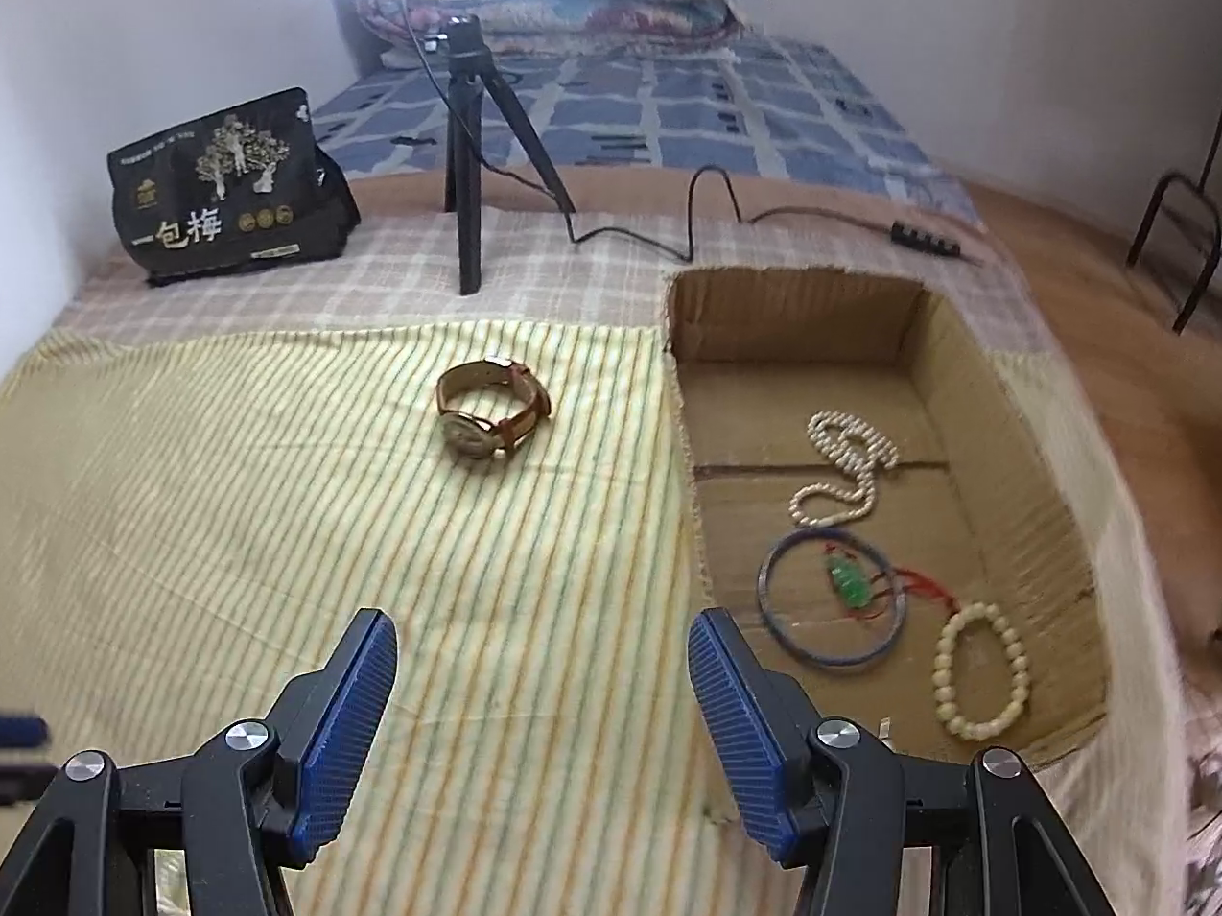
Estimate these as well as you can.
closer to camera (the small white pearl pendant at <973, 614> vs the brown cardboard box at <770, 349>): The small white pearl pendant
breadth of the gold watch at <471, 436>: 5.9 centimeters
